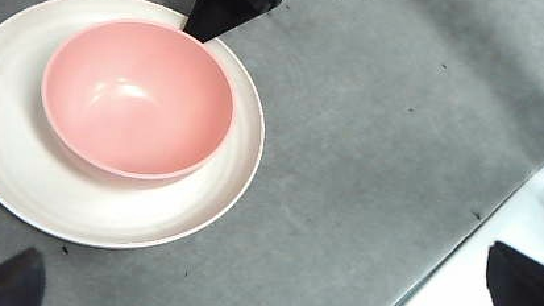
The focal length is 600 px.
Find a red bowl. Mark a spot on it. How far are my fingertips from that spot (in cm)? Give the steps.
Where the fingertips would meet: at (272, 262), depth ~ 12.3 cm
Red bowl: at (137, 98), depth ~ 43.7 cm
Forward = object depth - fingertip depth = 43.7 - 12.3 = 31.4 cm
Right of the fingertips ~ -9.6 cm
Down from the fingertips ~ -4.4 cm
Distance = sqrt(forward**2 + right**2 + down**2) = sqrt(31.4**2 + (-9.6)**2 + (-4.4)**2) = 33.1 cm
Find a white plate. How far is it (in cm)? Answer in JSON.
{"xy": [1, 157], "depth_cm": 37.6}
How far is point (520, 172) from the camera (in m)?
0.538
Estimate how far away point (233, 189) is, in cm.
41.4
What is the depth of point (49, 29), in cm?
44.3
